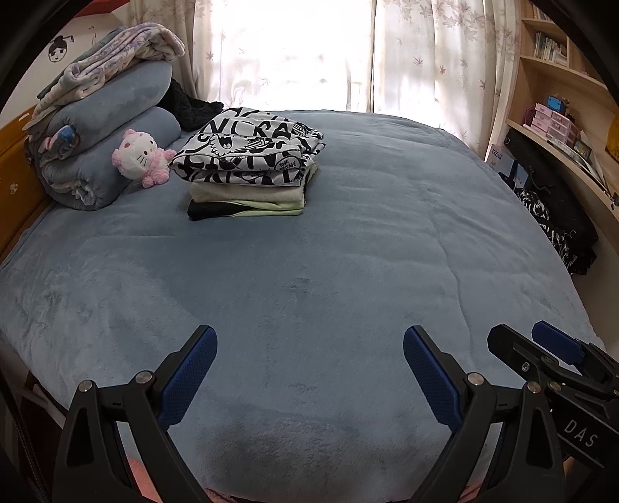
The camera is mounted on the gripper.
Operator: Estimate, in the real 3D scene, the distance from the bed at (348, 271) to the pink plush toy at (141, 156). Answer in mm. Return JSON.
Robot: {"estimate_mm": 682}
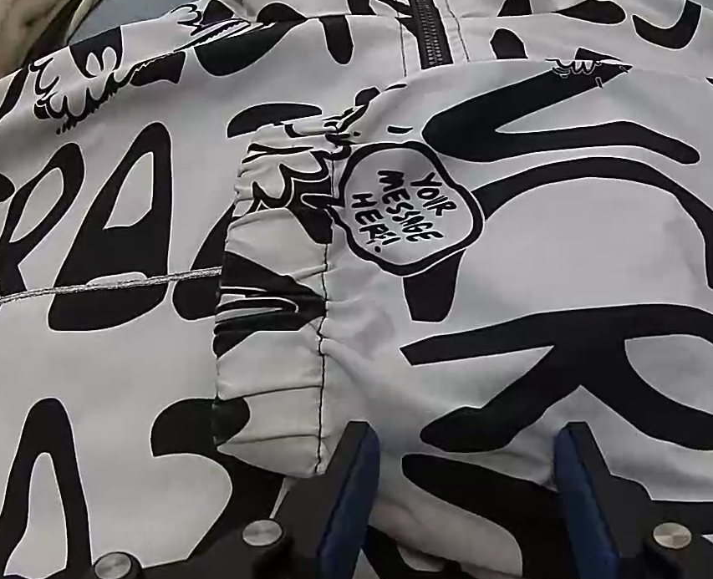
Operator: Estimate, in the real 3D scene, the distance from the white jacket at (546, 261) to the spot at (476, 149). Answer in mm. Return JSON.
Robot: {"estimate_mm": 51}
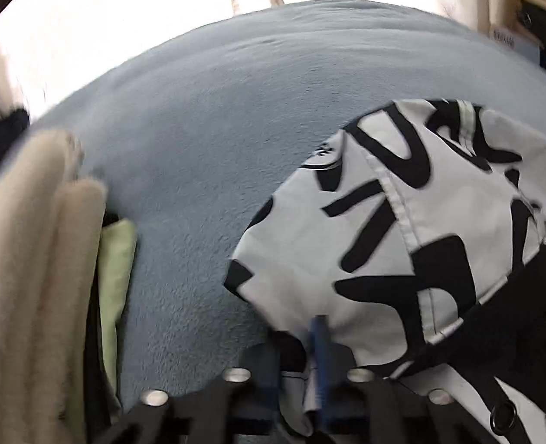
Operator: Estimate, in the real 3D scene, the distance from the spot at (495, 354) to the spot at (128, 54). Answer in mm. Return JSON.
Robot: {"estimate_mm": 774}
